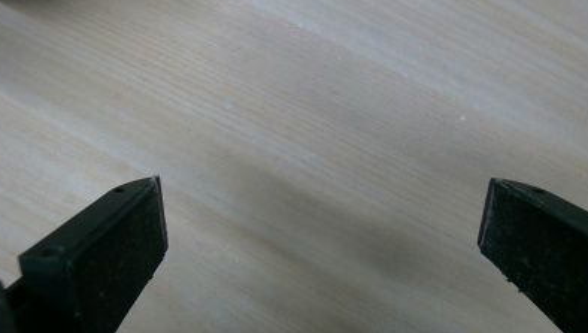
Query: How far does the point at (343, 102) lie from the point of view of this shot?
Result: Close to 0.129 m.
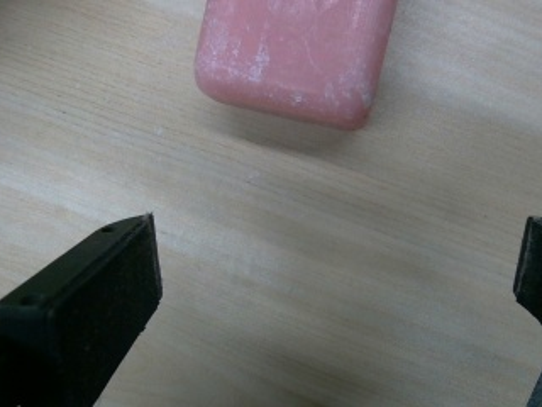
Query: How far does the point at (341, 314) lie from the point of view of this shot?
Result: Close to 0.136 m.
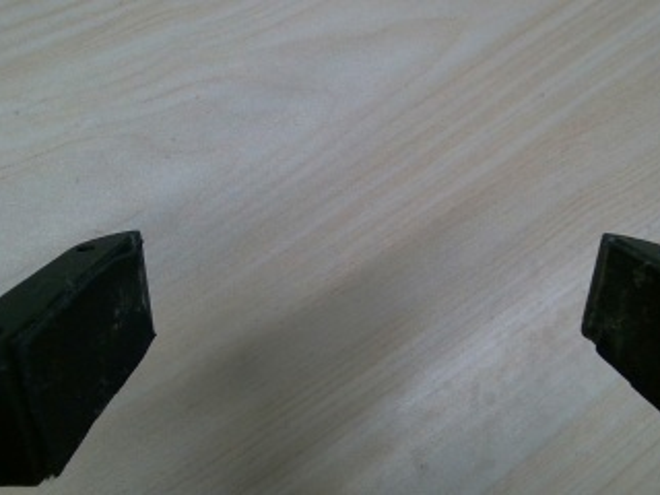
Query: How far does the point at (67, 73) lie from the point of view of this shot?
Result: Close to 0.136 m.
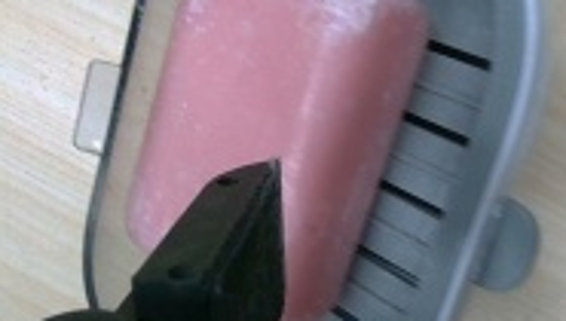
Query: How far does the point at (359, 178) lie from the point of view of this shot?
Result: Close to 0.146 m.
